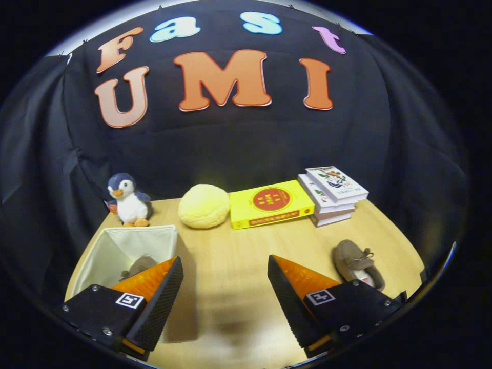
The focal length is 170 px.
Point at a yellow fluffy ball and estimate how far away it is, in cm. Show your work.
Pixel: (205, 201)
Edges: (179, 206), (229, 206)
Span in pixels = 229 - 179 = 50 px
Actual span ≈ 15.4 cm
Distance from the camera = focal length · actual span / span in pixels = 170 · 15.4 / 50 = 52.4 cm
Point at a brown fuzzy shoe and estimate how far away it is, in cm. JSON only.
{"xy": [353, 260], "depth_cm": 26.6}
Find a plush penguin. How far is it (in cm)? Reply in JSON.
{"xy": [134, 201], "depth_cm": 53.4}
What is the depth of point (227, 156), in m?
0.712
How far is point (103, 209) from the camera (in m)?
0.845
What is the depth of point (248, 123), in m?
0.636
